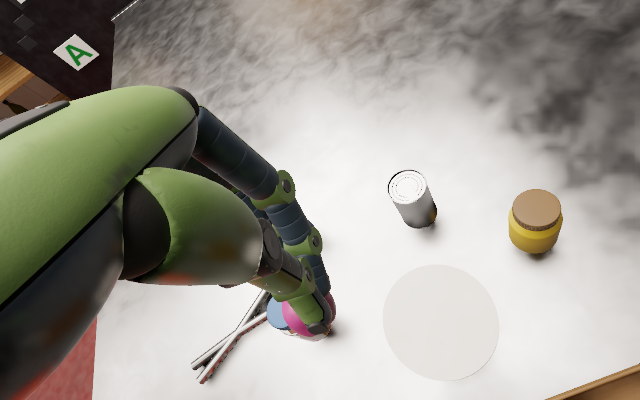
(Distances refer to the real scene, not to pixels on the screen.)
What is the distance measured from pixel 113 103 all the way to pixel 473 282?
0.512m

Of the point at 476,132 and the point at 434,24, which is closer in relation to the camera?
the point at 476,132

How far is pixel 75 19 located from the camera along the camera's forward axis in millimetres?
1577

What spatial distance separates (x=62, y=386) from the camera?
194.0cm

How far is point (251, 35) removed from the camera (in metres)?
1.063

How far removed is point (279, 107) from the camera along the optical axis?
2.832 feet

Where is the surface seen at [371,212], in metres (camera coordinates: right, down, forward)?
(0.090, 0.022, 0.631)

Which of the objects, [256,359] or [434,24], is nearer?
[256,359]

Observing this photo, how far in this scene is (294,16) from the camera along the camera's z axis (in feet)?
3.313

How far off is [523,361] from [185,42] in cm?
128.5

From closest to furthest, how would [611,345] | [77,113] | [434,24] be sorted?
1. [77,113]
2. [611,345]
3. [434,24]

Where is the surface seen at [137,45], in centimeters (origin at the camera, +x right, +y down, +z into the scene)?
(-70.2, -59.5, 138.6)

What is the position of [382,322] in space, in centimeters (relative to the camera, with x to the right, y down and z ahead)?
(9.4, 18.4, 54.1)

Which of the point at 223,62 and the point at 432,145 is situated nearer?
the point at 432,145

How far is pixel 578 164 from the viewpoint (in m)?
0.522

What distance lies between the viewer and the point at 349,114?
0.756 meters

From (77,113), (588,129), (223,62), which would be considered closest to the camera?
(77,113)

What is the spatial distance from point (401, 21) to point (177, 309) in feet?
2.578

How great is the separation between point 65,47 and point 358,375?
6.229ft

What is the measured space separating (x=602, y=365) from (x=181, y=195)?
52.5cm

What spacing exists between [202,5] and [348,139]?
3.093ft

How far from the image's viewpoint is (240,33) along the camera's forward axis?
109.5 centimetres

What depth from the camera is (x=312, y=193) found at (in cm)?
70.6
